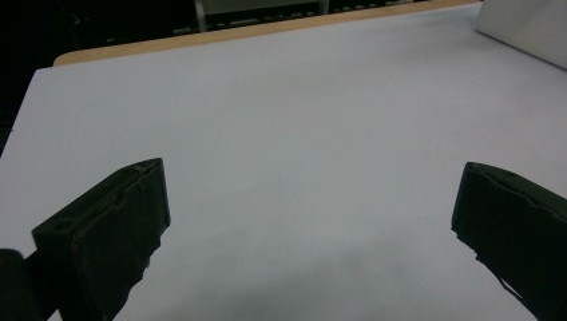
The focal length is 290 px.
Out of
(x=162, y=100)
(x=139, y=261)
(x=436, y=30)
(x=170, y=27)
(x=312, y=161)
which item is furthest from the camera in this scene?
(x=170, y=27)

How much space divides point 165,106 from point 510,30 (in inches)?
17.70

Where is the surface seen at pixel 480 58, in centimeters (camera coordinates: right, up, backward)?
(25.3, 13.2, -36.9)

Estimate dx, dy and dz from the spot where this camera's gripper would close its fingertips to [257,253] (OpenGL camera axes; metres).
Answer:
(-0.025, -0.048, -0.062)

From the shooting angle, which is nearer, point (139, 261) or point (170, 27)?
point (139, 261)

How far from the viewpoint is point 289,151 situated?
24.1cm

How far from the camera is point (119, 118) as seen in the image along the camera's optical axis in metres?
0.272

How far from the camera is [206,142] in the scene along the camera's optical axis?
24.8 cm

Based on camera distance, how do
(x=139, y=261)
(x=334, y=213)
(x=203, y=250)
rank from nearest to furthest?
(x=139, y=261) < (x=203, y=250) < (x=334, y=213)

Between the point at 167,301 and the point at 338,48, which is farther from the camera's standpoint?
the point at 338,48

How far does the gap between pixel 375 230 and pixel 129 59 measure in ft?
1.153

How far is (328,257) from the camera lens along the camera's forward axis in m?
0.174

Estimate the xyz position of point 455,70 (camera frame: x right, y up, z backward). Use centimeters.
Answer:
(20.5, 10.9, -34.5)

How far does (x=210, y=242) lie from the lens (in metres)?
0.180

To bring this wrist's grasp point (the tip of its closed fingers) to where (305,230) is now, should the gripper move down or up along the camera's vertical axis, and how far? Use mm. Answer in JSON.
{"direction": "down", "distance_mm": 37}

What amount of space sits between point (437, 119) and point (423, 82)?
7.1cm

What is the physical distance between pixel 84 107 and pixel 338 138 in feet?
0.814

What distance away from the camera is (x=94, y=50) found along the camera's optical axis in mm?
426

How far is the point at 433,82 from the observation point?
32.4cm

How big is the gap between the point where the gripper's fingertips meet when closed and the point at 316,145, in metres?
0.136

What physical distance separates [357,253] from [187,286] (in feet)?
0.329

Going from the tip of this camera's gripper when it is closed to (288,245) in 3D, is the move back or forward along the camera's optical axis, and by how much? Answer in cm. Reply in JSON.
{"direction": "forward", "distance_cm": 6.6}

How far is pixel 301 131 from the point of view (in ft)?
0.850

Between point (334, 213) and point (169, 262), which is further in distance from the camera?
point (334, 213)

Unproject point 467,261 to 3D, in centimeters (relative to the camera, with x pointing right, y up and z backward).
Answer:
(11.0, -6.0, -17.2)

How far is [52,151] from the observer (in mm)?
239

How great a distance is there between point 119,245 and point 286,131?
0.203 metres
